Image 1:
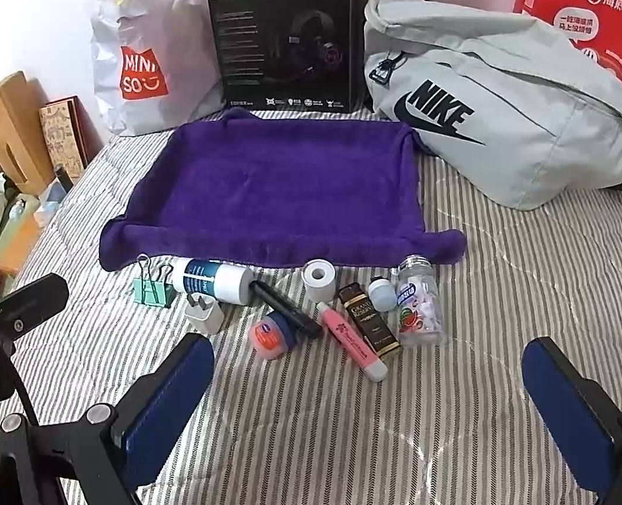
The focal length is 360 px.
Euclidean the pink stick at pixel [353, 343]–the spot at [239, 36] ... 450 millimeters
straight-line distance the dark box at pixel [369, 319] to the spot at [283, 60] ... 394 millimeters
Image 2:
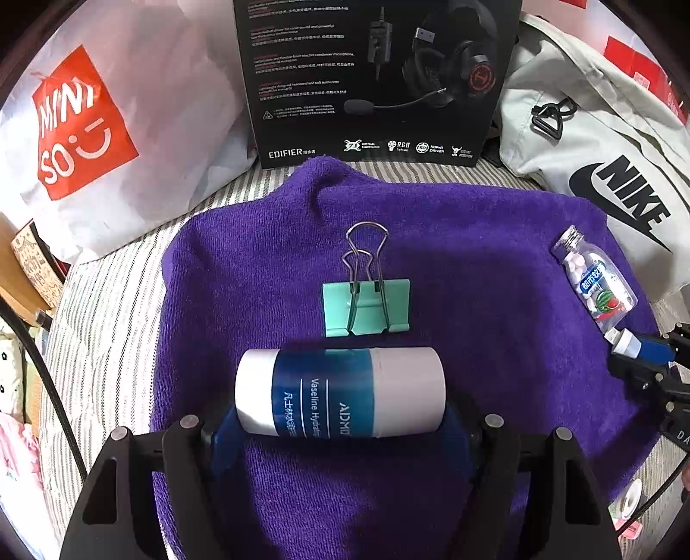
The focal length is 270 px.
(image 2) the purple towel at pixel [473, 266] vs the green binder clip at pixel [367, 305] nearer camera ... the green binder clip
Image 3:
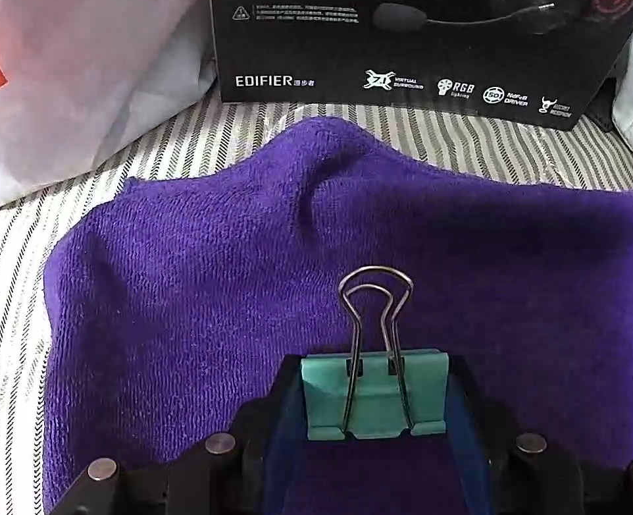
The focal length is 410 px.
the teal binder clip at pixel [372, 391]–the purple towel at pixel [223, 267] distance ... 58 millimeters
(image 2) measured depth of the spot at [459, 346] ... 126 millimeters
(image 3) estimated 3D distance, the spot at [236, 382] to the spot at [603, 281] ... 155 millimeters
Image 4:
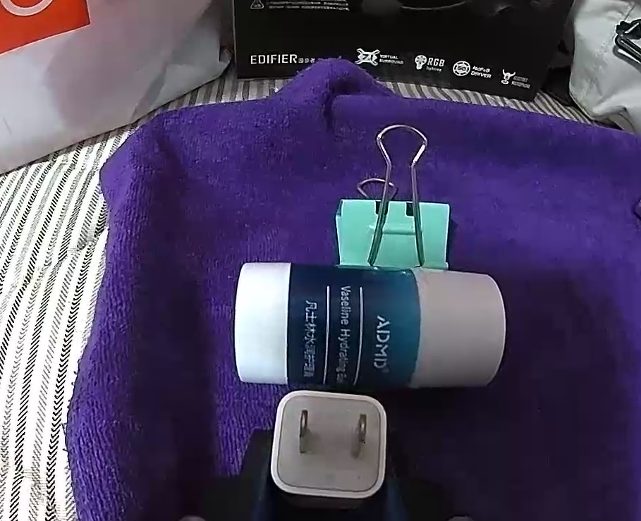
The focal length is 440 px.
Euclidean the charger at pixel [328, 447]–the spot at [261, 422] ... 35 millimeters
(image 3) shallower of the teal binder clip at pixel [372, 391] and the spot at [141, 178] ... the teal binder clip at pixel [372, 391]
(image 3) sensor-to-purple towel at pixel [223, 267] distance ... 122 millimeters
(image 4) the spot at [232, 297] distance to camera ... 151 millimeters
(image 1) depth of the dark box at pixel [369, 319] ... 310 millimeters
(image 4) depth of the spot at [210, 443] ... 117 millimeters
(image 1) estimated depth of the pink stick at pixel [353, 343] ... 297 millimeters
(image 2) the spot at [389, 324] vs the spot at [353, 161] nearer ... the spot at [389, 324]
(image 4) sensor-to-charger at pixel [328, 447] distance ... 96 millimeters
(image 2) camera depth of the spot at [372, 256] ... 151 millimeters
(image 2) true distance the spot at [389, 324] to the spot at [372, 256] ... 44 millimeters
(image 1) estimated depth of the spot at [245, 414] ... 276 millimeters
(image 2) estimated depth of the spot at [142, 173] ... 117 millimeters
